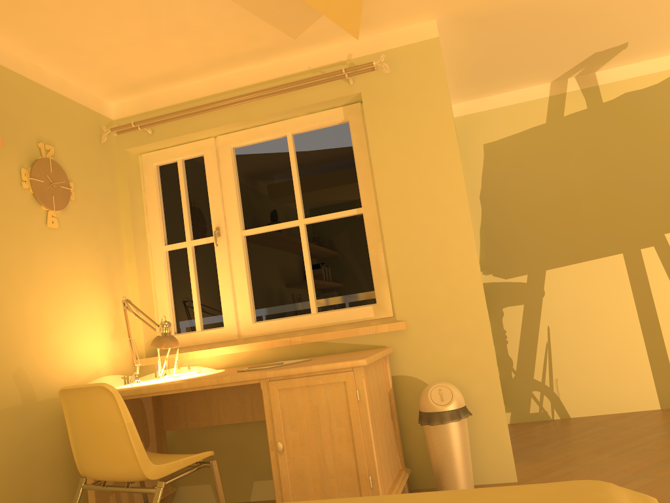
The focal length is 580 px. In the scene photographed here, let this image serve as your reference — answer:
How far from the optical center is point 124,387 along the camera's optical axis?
2.80m

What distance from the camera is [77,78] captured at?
3.19 metres

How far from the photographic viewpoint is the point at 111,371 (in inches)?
124

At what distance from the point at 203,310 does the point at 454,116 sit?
94.5 inches

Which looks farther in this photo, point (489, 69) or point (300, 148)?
point (489, 69)

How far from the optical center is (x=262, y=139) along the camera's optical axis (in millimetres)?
3451

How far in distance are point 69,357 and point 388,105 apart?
208 cm

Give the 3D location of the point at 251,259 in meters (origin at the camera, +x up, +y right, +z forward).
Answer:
(-0.05, -0.49, 3.42)

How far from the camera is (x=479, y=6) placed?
3.04 metres

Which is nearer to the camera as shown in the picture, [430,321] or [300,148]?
[430,321]

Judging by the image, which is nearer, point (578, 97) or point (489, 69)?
point (489, 69)

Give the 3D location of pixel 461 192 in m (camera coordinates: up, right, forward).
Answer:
(0.30, 0.65, 2.99)

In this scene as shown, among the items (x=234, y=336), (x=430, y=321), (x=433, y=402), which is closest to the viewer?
(x=433, y=402)

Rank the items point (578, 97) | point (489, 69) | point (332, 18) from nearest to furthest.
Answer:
1. point (332, 18)
2. point (489, 69)
3. point (578, 97)

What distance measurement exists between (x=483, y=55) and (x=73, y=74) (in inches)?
95.2

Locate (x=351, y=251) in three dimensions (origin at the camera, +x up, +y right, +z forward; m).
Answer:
(0.00, 0.09, 3.27)

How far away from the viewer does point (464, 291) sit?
116 inches

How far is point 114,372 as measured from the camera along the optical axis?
3.16 metres

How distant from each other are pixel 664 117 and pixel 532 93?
2.96 feet

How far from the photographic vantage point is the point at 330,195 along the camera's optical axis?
3.33 meters

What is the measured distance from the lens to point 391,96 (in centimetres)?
313

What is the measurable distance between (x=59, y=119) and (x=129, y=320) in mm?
1171

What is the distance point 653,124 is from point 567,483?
3515mm
